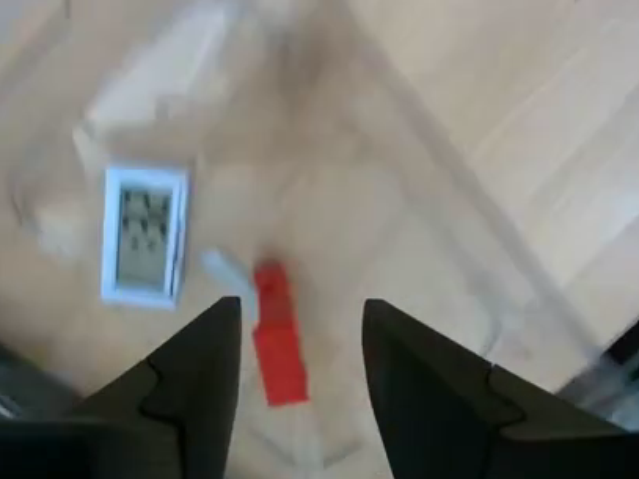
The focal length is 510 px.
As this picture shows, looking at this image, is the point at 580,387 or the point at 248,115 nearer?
the point at 248,115

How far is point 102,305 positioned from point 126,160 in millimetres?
74

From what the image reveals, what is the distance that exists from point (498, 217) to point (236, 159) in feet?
0.418

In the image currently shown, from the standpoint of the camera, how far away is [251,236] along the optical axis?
0.786 feet

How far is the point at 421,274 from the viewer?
10.17 inches

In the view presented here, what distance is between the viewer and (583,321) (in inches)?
11.05

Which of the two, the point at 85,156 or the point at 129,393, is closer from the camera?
the point at 129,393

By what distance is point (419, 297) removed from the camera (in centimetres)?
26.3

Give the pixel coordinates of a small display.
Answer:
[142, 236]

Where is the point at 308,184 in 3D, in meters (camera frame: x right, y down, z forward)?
(-0.006, -0.025, 0.236)

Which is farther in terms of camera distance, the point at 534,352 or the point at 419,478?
the point at 534,352

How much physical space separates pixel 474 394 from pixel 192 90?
7.27 inches

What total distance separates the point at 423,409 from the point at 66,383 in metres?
0.233

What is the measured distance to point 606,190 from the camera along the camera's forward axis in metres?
0.258

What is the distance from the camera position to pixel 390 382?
9.1 centimetres

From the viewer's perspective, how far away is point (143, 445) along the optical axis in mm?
43

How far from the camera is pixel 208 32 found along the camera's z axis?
0.208 meters

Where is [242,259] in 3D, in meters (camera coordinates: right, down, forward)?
(-0.038, 0.010, 0.243)

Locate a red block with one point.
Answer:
[277, 357]
